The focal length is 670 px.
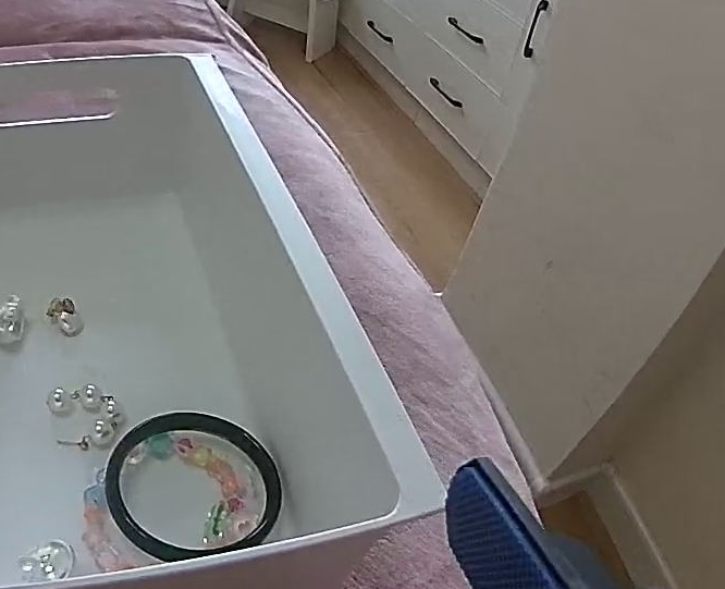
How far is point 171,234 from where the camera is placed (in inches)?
15.36

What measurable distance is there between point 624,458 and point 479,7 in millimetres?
1002

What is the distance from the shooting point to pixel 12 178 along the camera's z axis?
1.166 feet

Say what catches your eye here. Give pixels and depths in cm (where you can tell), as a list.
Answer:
- cream wall [724, 98]: 63.1 cm
- coloured bead bracelet [180, 459]
- white bin [354, 359]: 22.7 cm

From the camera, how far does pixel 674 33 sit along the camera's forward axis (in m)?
0.671

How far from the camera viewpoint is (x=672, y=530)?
2.961ft

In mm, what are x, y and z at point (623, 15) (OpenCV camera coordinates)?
(339, -326, 729)

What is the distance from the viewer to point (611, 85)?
0.774 meters

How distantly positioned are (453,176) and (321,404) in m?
1.448

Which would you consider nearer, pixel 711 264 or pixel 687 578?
pixel 711 264

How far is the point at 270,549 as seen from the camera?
6.74 inches

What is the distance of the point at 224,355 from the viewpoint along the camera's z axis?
33.6cm

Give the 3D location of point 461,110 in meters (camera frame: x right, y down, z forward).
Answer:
(0.251, -0.432, 1.563)

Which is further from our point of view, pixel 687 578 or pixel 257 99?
pixel 687 578

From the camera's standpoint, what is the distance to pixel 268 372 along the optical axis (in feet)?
0.955

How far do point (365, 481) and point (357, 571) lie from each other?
0.255 ft

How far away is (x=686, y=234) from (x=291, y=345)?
61.4 cm

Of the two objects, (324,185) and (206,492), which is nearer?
(206,492)
